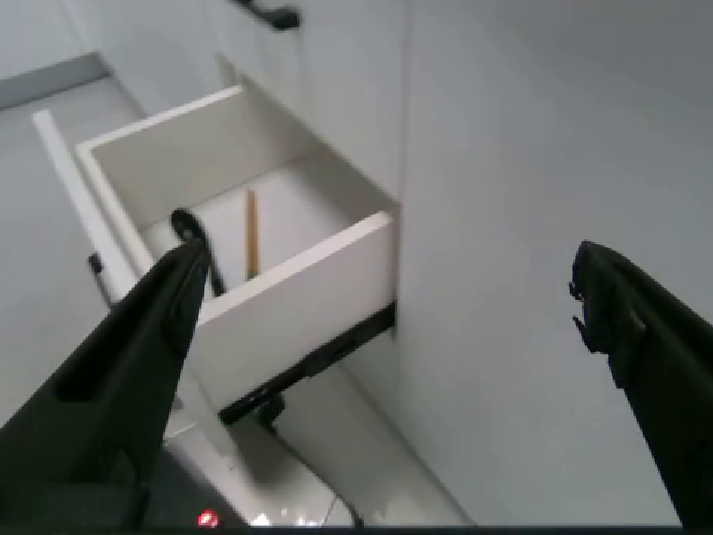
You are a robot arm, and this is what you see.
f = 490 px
* **the point at 394,176 depth estimate (millimeters):** 393
* **lens-to-point at 382,122 distance (millimeters):** 365
* **the point at 591,410 depth from viewpoint (millimeters):** 321
* **the point at 137,217 camera distance (millimeters):** 640
* **the point at 534,45 z distance from camera (millimeters):** 217
* **the point at 571,379 depth estimate (millimeters):** 324
